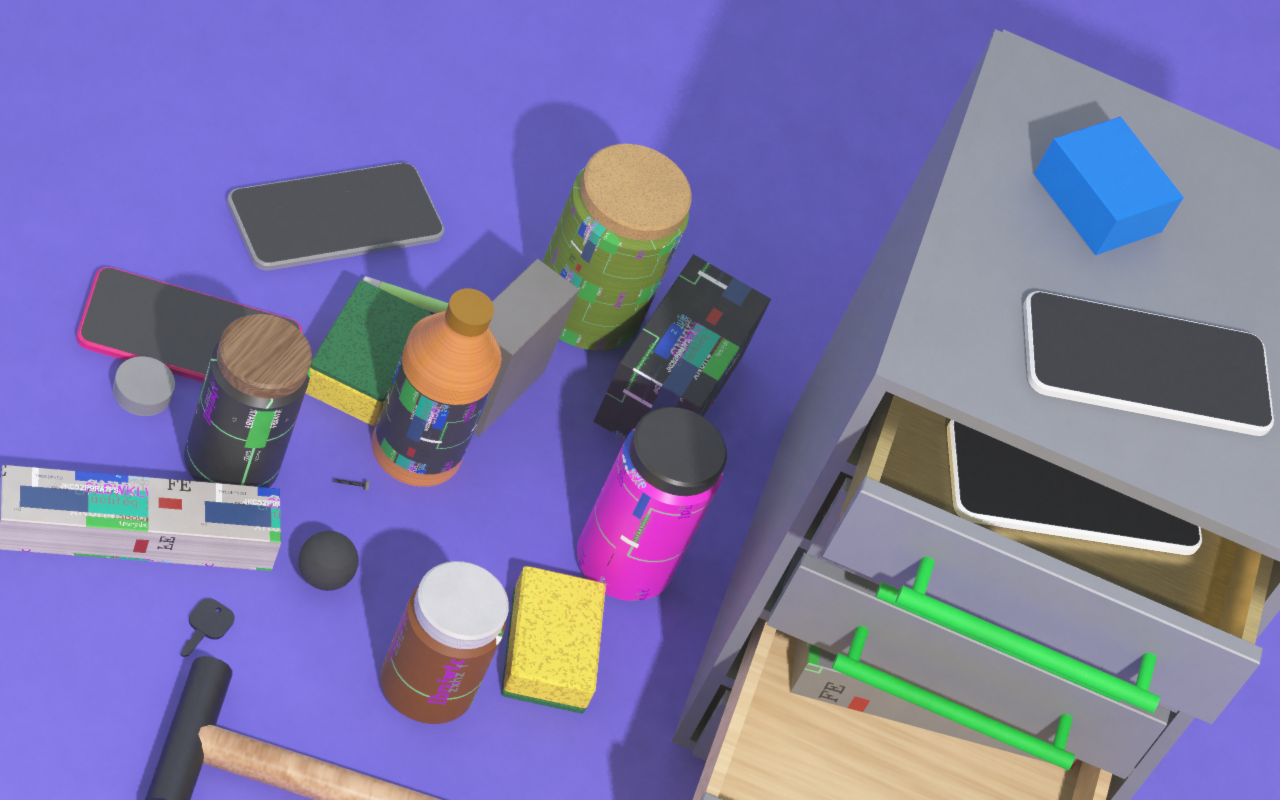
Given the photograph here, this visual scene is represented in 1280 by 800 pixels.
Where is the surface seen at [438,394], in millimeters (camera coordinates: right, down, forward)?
(-134, -4, 2212)

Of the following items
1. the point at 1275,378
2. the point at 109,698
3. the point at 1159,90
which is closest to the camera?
the point at 1275,378

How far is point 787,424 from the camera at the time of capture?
7.929 ft

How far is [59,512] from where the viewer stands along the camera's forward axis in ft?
7.083

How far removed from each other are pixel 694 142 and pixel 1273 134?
0.513 meters

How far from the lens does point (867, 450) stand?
1948 millimetres

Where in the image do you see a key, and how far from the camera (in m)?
[208,623], 2.180 m

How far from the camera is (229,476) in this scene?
7.279 feet

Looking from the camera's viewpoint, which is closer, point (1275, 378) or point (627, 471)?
point (1275, 378)

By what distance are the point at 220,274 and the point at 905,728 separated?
1.929 feet

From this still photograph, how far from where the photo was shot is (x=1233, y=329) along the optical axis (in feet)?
6.581

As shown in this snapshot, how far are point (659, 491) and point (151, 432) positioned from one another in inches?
13.91

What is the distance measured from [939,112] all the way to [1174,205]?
652 millimetres

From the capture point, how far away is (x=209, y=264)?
235.8 centimetres

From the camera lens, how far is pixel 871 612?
2.047m

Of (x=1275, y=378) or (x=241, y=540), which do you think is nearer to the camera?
(x=1275, y=378)

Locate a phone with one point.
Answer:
[334,216]

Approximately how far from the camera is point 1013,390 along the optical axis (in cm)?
192.8

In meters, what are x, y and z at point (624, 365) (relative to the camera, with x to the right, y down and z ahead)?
(-0.011, -0.024, 2.314)
